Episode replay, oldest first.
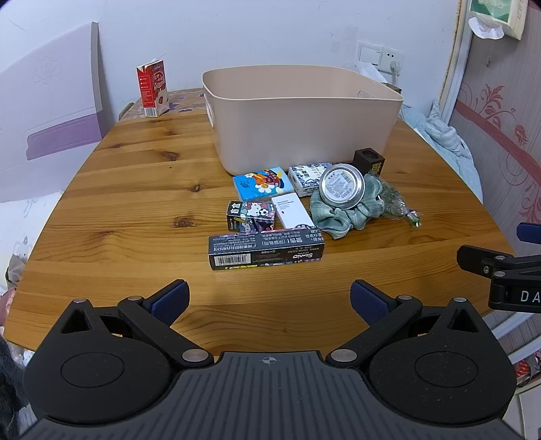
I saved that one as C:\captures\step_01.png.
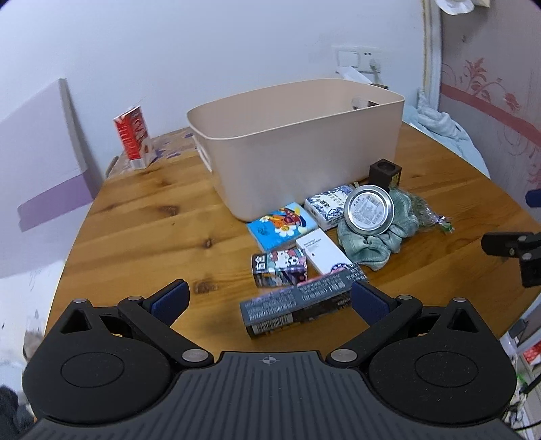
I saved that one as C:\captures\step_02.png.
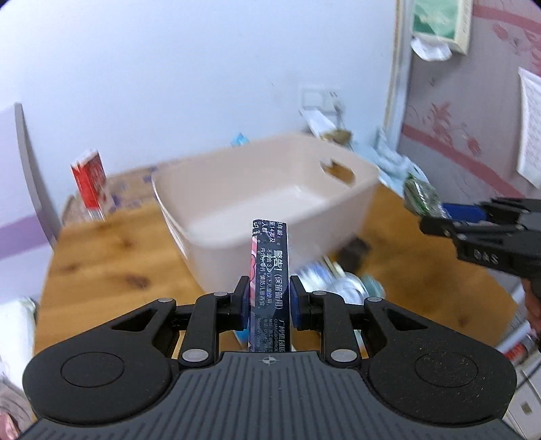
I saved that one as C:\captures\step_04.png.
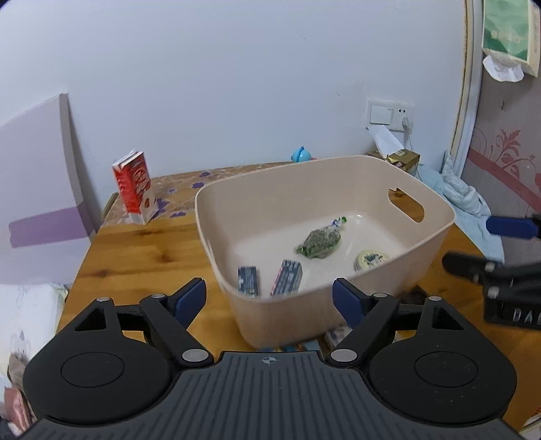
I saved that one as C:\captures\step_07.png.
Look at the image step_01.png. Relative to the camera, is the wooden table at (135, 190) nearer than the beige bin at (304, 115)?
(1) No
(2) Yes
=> (1) No
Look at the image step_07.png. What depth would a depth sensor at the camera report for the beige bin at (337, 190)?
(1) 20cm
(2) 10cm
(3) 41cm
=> (3) 41cm
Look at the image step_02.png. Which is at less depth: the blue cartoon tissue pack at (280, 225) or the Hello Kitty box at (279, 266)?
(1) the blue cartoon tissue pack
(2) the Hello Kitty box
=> (2) the Hello Kitty box
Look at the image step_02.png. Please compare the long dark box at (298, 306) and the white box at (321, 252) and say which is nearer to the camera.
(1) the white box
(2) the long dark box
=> (2) the long dark box
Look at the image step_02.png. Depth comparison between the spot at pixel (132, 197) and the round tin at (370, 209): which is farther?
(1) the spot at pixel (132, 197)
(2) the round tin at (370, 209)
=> (1) the spot at pixel (132, 197)
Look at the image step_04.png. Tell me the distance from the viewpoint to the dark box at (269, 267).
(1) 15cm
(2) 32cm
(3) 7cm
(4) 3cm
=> (1) 15cm
